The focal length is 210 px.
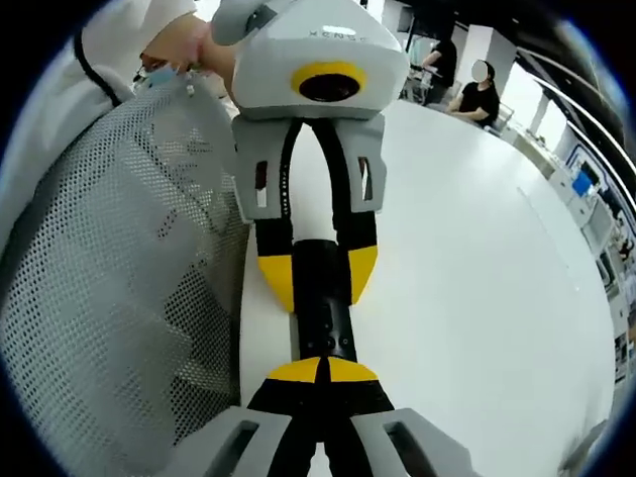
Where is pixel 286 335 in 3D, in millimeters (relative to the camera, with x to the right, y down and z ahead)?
(-23, 69, 141)

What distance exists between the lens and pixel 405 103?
57.2cm

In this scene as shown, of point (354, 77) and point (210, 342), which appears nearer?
point (354, 77)

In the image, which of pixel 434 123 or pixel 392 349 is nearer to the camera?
pixel 392 349

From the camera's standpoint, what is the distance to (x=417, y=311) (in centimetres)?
15.8

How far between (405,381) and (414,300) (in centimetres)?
6.9

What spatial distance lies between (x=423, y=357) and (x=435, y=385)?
28mm

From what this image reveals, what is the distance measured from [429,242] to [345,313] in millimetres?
127

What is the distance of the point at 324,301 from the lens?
146 millimetres

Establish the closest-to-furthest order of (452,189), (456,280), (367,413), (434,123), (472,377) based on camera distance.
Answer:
(367,413) → (472,377) → (456,280) → (452,189) → (434,123)

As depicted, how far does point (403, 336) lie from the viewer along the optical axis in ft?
0.477

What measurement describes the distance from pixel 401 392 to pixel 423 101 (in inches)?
90.31

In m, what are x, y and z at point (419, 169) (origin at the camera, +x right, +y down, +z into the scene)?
(0.157, -0.110, 0.294)

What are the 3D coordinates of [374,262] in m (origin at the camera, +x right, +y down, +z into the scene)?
(0.038, 0.016, 0.142)

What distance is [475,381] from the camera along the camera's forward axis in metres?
0.116

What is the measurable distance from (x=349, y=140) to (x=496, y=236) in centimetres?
25.6

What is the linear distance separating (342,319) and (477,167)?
1.446ft

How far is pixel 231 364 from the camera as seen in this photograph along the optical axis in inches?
5.74

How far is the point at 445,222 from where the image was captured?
226 mm

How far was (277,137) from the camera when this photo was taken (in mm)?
117

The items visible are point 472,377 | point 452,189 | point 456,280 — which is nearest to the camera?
point 472,377

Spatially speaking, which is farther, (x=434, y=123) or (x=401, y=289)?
(x=434, y=123)

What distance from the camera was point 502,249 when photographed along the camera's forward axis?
0.211 meters
